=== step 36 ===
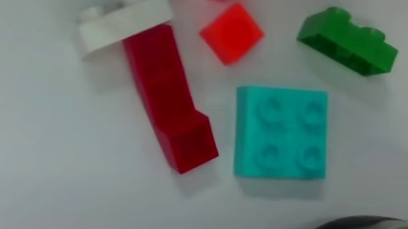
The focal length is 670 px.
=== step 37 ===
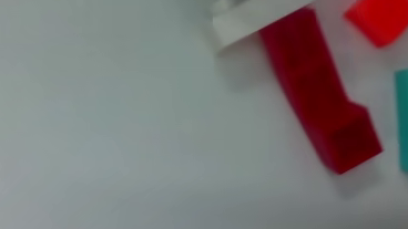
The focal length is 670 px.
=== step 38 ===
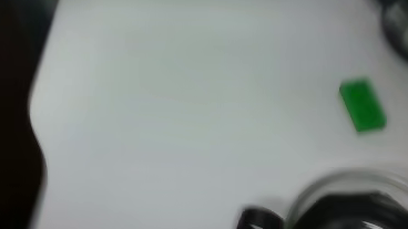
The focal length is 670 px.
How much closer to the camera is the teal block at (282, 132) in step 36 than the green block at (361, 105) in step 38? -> 6.3 inches
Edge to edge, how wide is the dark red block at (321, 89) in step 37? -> ~0.6 inches
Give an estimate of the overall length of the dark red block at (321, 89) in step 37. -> ~1.9 inches
